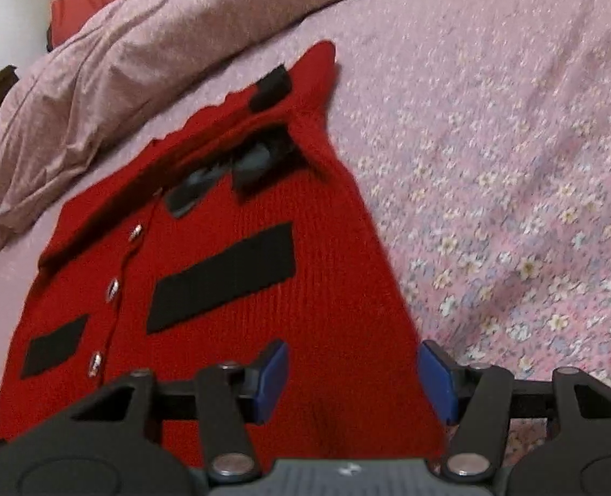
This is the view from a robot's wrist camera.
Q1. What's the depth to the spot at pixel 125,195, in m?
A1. ~0.407 m

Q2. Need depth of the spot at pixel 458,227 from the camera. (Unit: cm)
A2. ~19.9 cm

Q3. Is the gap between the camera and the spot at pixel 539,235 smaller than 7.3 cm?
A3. no

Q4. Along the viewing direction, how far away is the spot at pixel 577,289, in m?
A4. ~0.152 m

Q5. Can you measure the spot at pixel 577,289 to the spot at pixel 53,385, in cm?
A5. ~37.5 cm

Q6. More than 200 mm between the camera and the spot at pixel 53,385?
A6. yes

